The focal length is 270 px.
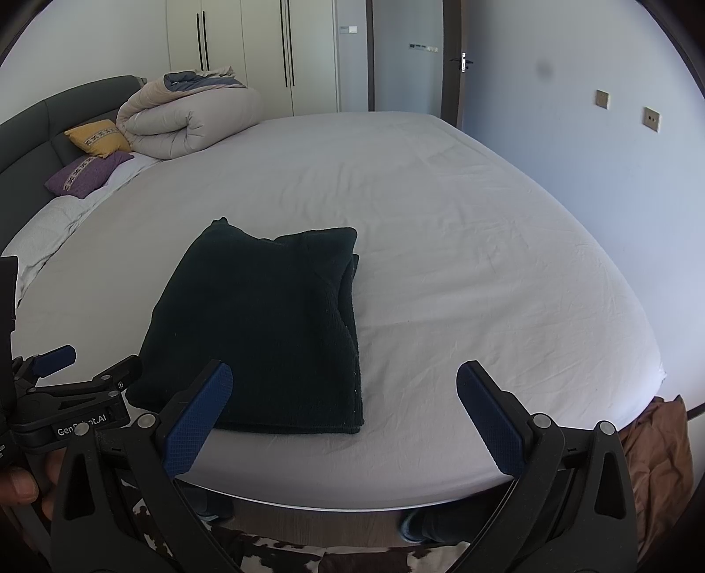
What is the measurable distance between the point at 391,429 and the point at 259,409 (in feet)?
0.327

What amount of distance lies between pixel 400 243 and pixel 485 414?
0.957 feet

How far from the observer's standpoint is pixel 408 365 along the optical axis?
0.222 m

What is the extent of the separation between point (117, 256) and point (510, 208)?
0.758 meters

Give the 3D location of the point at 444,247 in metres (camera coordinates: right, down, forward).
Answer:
(0.124, -0.054, 0.342)

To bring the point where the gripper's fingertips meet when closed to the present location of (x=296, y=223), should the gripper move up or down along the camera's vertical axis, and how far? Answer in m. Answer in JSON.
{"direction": "up", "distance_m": 0.136}

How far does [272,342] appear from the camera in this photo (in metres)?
0.225

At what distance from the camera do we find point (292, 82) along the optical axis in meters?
1.890

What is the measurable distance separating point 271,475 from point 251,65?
9.231 feet

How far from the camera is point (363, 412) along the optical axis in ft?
0.629

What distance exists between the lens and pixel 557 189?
1120 mm

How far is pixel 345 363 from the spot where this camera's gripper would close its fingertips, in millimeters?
81

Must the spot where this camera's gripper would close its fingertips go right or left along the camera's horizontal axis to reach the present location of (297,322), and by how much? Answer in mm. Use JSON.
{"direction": "left", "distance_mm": 49}

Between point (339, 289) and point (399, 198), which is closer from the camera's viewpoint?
point (339, 289)

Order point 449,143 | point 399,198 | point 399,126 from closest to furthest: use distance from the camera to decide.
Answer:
1. point 399,198
2. point 449,143
3. point 399,126

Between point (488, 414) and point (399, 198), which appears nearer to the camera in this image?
point (488, 414)

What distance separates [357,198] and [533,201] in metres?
0.359

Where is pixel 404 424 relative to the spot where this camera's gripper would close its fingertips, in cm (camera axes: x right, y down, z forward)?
(3.9, 6.5, 5.3)

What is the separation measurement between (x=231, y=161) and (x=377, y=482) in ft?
2.879

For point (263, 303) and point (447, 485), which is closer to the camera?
point (447, 485)

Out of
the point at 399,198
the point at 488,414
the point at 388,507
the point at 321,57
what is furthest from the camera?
the point at 321,57

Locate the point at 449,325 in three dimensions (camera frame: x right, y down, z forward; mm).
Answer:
(95, 36, 251)

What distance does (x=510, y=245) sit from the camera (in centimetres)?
33.9

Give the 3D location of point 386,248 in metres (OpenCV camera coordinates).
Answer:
(0.045, -0.051, 0.344)

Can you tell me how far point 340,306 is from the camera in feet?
0.835

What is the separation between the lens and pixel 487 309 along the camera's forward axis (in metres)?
0.262

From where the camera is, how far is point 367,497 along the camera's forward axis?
0.474 feet
